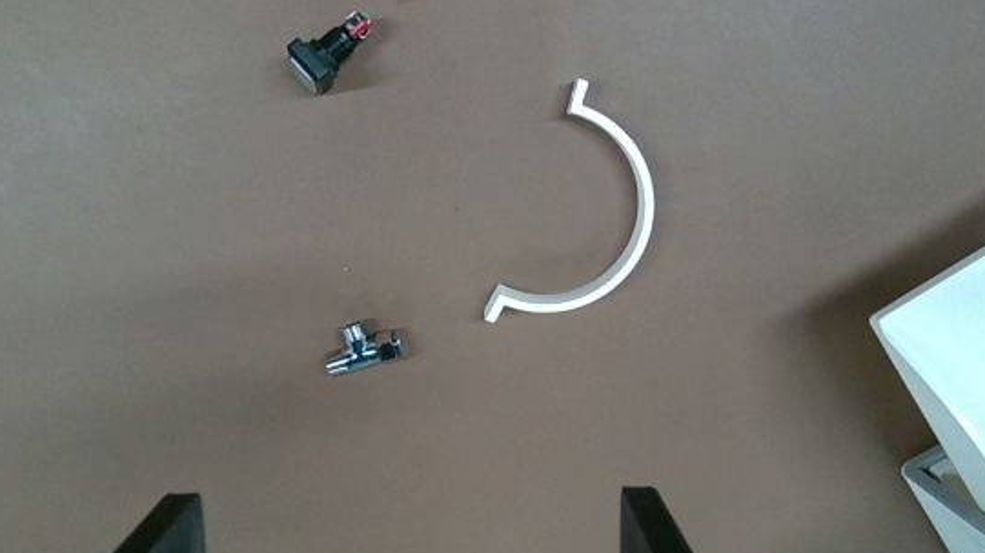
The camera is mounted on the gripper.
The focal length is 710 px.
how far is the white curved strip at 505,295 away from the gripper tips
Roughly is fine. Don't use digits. thirty-eight centimetres
